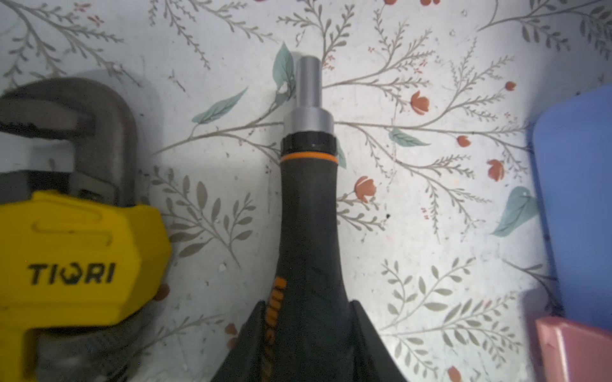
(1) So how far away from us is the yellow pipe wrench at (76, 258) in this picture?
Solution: 71 mm, roughly.
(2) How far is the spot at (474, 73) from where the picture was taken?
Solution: That's 121 mm.
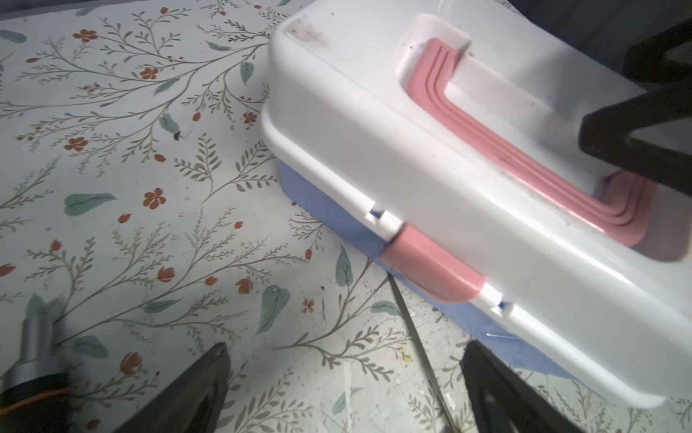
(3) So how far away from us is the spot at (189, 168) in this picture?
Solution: 211 mm, roughly.
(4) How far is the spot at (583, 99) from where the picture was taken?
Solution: That's 126 mm.
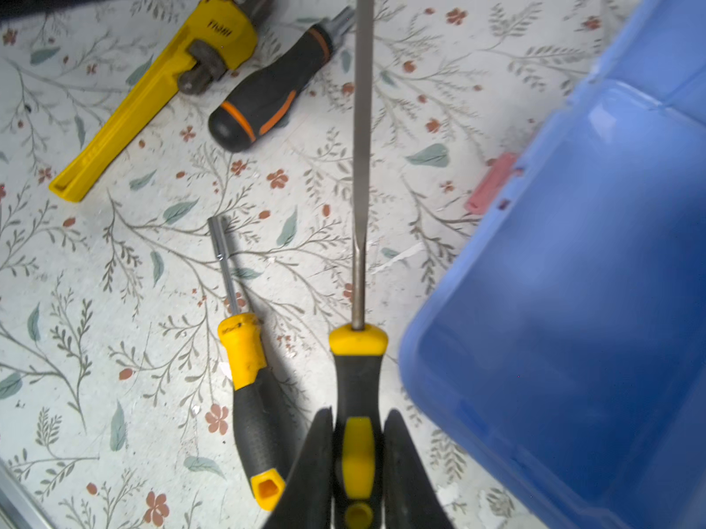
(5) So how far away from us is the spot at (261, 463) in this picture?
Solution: 171 mm, roughly.
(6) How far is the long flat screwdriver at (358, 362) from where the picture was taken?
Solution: That's 85 mm.
